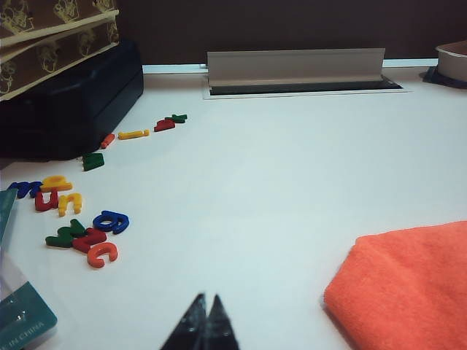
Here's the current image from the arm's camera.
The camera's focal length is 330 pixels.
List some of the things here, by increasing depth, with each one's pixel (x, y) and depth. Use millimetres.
- teal plastic package: [25, 316]; 219 mm
- orange cloth: [403, 289]; 241 mm
- colorful magnetic letter: [101, 249]; 284 mm
- colorful magnetic letter: [64, 239]; 292 mm
- colorful magnetic letter: [94, 236]; 295 mm
- colorful magnetic letter: [76, 230]; 301 mm
- colorful magnetic letter: [108, 221]; 320 mm
- colorful magnetic letter: [40, 205]; 332 mm
- brown patterned box: [20, 20]; 341 mm
- colorful magnetic letter: [76, 197]; 343 mm
- colorful magnetic letter: [23, 187]; 358 mm
- brown patterned box: [23, 65]; 362 mm
- colorful magnetic letter: [59, 182]; 365 mm
- black case: [68, 115]; 385 mm
- colorful magnetic letter: [91, 161]; 399 mm
- colorful magnetic letter: [110, 138]; 453 mm
- colorful magnetic letter: [136, 134]; 462 mm
- colorful magnetic letter: [167, 124]; 489 mm
- colorful magnetic letter: [177, 119]; 503 mm

